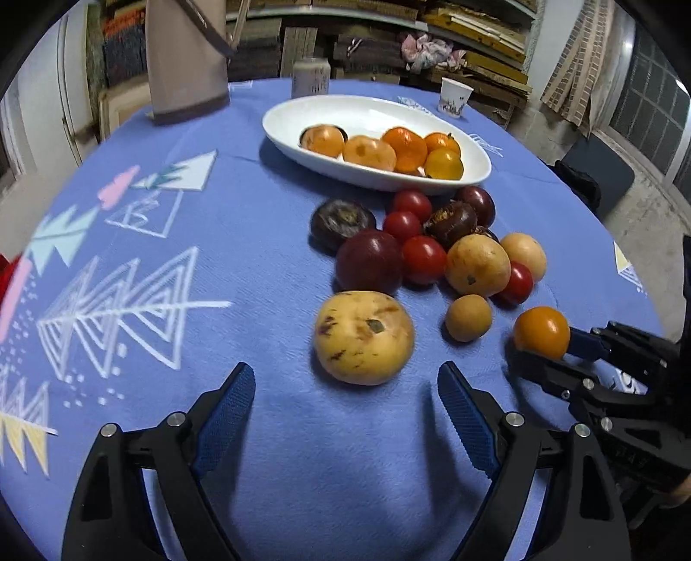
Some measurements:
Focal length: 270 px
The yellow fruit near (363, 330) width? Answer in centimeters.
Approximately 4.3 centimeters
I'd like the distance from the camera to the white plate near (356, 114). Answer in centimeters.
Approximately 32.0 centimeters
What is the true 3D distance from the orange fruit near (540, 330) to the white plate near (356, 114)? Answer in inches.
Approximately 14.1 inches
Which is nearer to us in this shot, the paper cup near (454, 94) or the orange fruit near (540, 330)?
The orange fruit
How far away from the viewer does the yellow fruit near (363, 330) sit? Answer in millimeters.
Approximately 104 millimeters
